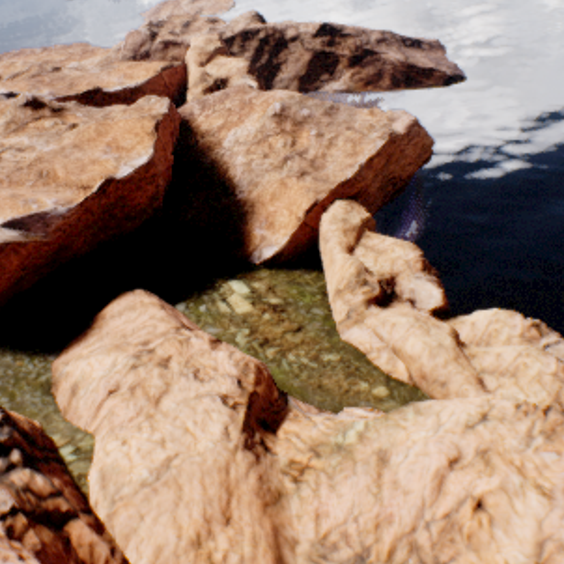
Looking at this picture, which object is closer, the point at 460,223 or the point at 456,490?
the point at 456,490

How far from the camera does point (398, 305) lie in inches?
1661

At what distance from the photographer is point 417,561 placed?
920 inches

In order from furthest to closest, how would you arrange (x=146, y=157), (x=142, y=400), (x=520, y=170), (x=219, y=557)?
1. (x=520, y=170)
2. (x=146, y=157)
3. (x=142, y=400)
4. (x=219, y=557)

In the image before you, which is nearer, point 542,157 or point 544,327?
point 544,327

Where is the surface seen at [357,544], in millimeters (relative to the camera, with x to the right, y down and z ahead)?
(2477, 9101, 24559)

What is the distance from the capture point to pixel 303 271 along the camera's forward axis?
48718mm

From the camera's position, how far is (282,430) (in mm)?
29459

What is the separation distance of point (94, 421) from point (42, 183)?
22.6 metres

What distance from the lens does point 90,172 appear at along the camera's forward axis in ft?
145

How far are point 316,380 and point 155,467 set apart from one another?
42.8ft

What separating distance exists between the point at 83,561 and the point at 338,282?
2602 centimetres

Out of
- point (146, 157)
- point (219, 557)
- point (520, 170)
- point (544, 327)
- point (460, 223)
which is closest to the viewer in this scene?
point (219, 557)

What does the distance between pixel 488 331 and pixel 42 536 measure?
30.1 metres

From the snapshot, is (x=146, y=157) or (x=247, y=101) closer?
(x=146, y=157)

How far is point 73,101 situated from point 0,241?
34.7 meters

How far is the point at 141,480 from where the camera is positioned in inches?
985

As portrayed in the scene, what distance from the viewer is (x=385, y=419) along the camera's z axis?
28.0 m

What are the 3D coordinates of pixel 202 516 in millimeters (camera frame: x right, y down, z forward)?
(-3148, 8427, 24262)

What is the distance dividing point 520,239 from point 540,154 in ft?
59.2

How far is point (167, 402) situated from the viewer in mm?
29205

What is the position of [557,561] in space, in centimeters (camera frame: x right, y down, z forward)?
(840, 837, 2241)

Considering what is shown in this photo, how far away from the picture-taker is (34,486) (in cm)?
2215
